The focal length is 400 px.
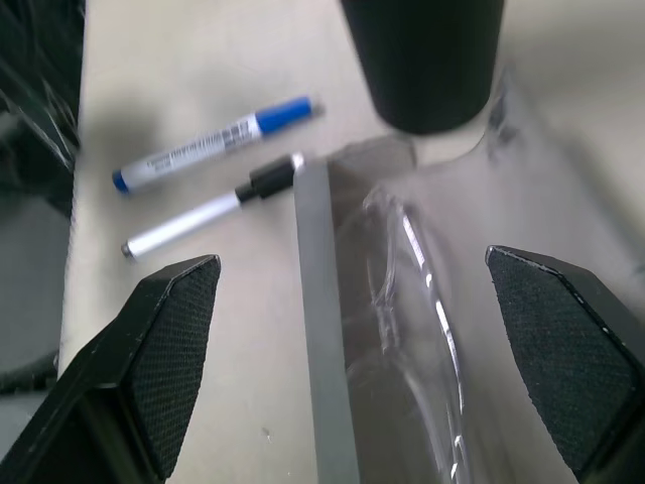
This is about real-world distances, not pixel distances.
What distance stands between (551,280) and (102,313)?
217mm

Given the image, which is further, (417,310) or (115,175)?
(115,175)

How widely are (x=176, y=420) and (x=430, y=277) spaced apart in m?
0.111

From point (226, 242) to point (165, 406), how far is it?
0.146 meters

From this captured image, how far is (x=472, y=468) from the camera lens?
12.0 centimetres

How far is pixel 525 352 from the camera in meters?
0.084

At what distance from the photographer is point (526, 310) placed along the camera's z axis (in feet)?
0.275

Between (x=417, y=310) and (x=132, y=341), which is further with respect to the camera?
(x=417, y=310)

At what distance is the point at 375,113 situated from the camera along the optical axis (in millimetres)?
211

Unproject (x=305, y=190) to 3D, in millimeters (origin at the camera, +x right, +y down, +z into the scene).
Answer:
(-4, -20, 157)

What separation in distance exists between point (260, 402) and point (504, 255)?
11.7 cm

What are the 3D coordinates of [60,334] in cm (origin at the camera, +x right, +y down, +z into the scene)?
(-14.1, 5.1, 21.8)

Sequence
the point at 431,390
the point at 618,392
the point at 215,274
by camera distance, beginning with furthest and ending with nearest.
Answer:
the point at 431,390
the point at 215,274
the point at 618,392

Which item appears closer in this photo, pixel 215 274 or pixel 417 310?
pixel 215 274

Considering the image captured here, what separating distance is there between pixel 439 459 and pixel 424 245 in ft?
0.256

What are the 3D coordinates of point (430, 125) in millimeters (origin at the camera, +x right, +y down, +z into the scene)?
(53, -54, 185)

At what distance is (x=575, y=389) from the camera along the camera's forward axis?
68 millimetres

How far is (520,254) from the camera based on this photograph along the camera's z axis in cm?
9.0

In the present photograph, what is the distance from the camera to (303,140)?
8.71 inches

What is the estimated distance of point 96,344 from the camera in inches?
2.45

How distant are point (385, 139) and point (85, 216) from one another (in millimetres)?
191

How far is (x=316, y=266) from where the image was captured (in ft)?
0.453

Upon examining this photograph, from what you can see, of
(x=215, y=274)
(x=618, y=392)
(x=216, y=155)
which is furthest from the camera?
(x=216, y=155)
